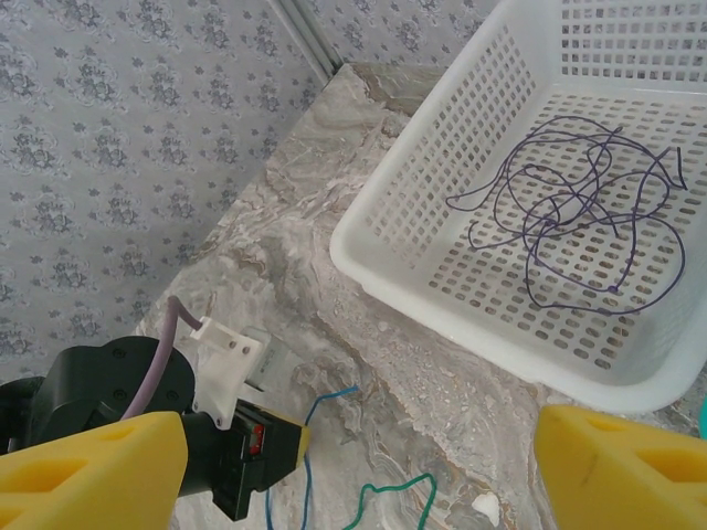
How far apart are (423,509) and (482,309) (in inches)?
6.62

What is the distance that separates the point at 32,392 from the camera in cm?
26.1

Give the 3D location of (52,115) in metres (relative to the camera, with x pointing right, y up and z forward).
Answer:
(-0.376, 0.187, 0.531)

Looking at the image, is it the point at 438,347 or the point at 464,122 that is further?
the point at 464,122

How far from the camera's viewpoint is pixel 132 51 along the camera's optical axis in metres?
0.565

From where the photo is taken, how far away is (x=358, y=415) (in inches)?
15.55

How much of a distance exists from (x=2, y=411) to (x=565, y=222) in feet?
1.393

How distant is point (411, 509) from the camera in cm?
33.4

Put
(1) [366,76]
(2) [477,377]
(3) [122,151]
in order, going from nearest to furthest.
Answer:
1. (2) [477,377]
2. (3) [122,151]
3. (1) [366,76]

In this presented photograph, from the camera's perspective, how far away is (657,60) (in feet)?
1.272

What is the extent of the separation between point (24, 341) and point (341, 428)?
19.51 inches

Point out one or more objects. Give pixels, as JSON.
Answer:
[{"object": "dark cable", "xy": [563, 203]}]

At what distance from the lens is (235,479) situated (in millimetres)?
300

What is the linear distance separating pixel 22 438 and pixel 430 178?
357mm

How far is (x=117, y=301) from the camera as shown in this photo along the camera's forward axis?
667 mm

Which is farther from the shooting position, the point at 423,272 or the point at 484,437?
the point at 423,272

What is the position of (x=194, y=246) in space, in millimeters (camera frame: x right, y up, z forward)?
(-270, 32, 726)

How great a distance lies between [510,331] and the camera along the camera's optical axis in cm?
35.8
